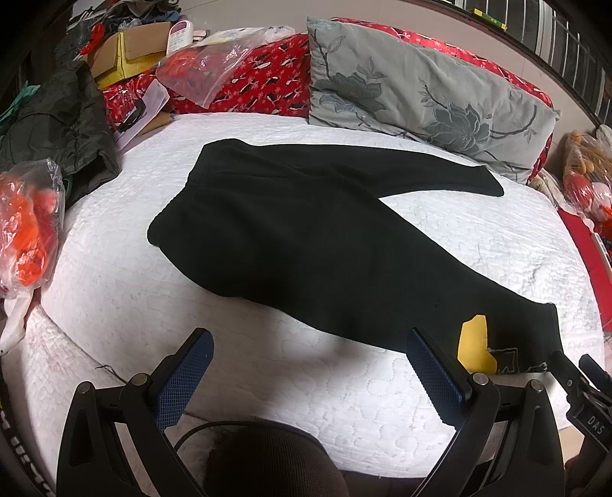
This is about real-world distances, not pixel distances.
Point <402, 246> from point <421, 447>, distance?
Approximately 0.200 metres.
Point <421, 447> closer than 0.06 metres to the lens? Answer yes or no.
No
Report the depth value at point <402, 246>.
It's about 0.237 metres away.
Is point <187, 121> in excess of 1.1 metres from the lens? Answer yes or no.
No
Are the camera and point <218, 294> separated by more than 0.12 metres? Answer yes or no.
Yes
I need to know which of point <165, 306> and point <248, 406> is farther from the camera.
Point <165, 306> is deeper.
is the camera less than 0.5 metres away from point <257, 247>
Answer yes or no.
Yes
